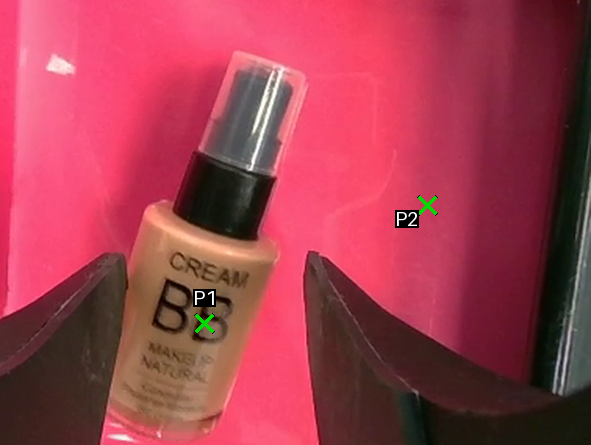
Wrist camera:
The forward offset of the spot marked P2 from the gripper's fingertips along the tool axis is 22 millimeters.
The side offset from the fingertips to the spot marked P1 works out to 2 millimeters to the left.
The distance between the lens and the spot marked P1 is 144 millimeters.
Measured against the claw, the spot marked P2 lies right.
